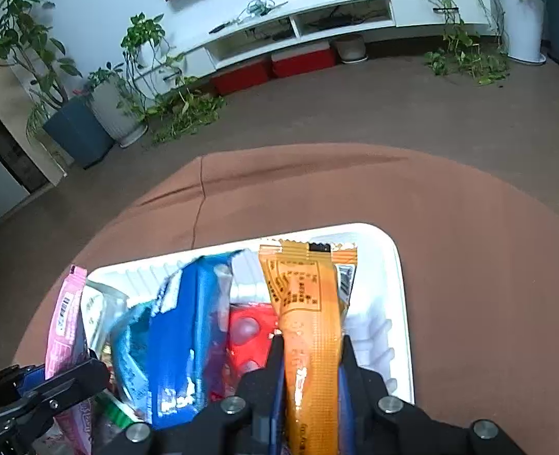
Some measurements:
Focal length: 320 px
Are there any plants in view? Yes, several potted plants.
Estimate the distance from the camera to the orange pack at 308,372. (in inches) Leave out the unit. 3.6
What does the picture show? A black gripper at a white tray of colorful snack packets on a brown surface, with houseplants in the background.
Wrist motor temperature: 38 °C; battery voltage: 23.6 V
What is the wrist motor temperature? 38 °C
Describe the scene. A white tray filled with colorful snack packets sits on a round brown surface, with black gripper parts at the bottom of the view. One of the packets, an orange one, is at the gripper. Behind it are a grey-brown floor, potted plants and a low white cabinet.
